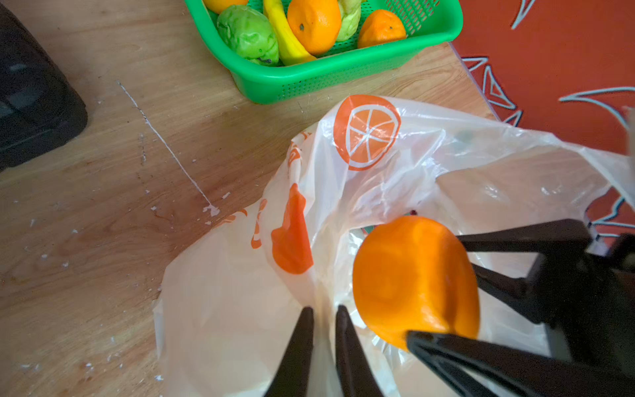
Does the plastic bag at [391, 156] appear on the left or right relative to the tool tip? right
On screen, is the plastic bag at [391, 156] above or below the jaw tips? above
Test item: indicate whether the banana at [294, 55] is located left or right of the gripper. left
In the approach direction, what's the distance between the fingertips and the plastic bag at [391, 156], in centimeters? about 9.8 cm
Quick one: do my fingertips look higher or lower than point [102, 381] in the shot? higher
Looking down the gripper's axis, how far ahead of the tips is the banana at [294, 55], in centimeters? about 27.8 cm
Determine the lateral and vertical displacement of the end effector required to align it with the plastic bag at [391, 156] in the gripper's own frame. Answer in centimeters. right by 5.4 cm, then up by 3.5 cm
